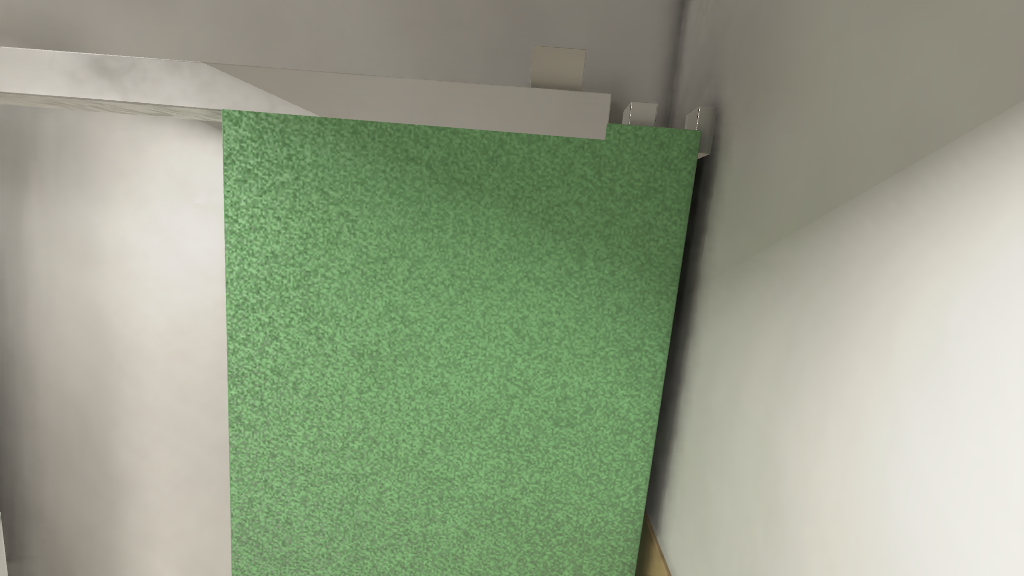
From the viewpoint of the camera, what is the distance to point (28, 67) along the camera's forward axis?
0.47 m

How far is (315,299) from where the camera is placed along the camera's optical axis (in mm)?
491

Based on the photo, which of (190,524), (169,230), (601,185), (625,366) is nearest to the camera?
(601,185)

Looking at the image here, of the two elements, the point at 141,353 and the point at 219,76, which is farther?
the point at 141,353

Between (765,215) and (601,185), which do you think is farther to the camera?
(601,185)

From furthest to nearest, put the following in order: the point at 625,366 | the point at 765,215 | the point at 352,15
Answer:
the point at 352,15 > the point at 625,366 > the point at 765,215

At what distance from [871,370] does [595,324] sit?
0.27 metres

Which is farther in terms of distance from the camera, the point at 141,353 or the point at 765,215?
the point at 141,353

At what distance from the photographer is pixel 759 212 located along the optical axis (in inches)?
13.96

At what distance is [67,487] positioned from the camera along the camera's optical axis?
2.545 ft

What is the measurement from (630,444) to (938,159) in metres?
0.40

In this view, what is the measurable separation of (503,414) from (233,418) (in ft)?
1.11

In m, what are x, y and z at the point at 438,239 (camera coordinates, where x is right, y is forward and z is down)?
(-0.084, 0.474, -0.055)

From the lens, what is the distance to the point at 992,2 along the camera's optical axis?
183 millimetres

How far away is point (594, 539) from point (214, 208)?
762mm

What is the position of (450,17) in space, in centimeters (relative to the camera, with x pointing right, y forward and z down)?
(-9.2, 62.3, -40.7)

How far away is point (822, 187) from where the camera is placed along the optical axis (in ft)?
0.92

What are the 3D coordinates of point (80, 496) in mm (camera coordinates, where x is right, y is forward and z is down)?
(-809, 777, 391)

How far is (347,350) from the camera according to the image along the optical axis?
1.638 feet

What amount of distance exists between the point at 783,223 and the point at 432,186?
0.34 metres

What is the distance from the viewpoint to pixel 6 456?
772 millimetres

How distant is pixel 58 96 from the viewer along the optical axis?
0.47 m

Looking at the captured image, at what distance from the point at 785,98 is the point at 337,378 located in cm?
53.4
